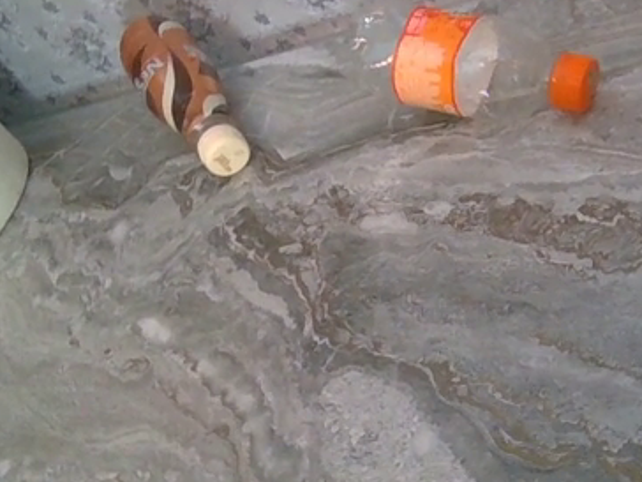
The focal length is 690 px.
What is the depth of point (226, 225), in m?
0.45
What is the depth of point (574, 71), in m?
0.36
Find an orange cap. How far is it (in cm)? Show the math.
Position in the image: (574, 82)
Edge pixels: (567, 109), (581, 55)
Span in the image = √((581 - 567)² + (109 - 55)²) = 56 px
True span ≈ 2.9 cm
Distance = focal length · true span / span in the image = 690 · 2.9 / 56 = 35.7 cm
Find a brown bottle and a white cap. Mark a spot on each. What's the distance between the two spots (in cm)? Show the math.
Brown bottle: pixel (166, 66), depth ≈ 49.0 cm
White cap: pixel (221, 145), depth ≈ 45.5 cm
Difference across the image ≈ 8.0 cm
Depth difference = 49.0 - 45.5 = 3.5 cm
Straight-line distance = √(difference across the image² + depth difference²) = √(8.0² + 3.5²) = 8.7 cm
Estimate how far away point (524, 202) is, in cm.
36.6
